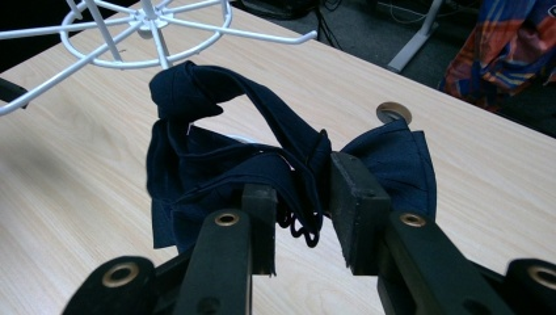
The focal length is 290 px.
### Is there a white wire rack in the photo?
Yes, at the top left

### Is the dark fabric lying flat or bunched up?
Bunched up

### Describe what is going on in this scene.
A gripper with black jaws is at a piece of dark navy fabric over a light wood-look table. A white wire rack with curved arms stands on the table behind it. Beyond the table are a dark floor, some cables and a colourful orange and blue fabric.

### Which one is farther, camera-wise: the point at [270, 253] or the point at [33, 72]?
The point at [33, 72], I'd say.

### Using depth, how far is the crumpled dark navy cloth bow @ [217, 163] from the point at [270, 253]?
~4.5 centimeters

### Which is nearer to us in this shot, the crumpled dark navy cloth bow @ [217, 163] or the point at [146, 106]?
The crumpled dark navy cloth bow @ [217, 163] is in front.

